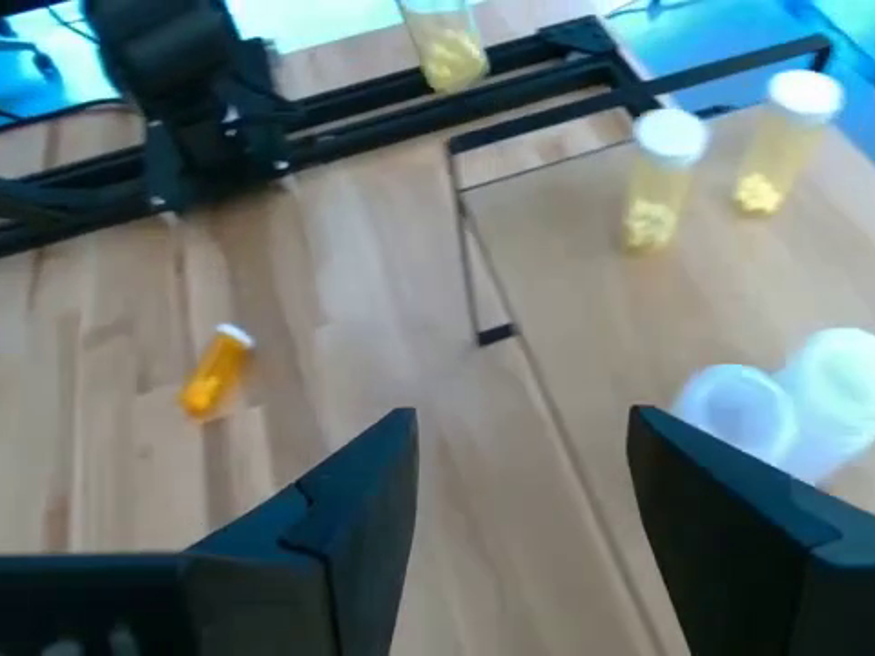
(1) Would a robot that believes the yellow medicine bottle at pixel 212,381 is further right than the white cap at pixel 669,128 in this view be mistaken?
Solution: yes
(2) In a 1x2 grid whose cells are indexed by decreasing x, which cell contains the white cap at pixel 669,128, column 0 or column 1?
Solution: column 0
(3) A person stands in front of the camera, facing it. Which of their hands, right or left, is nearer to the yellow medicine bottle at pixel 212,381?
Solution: right
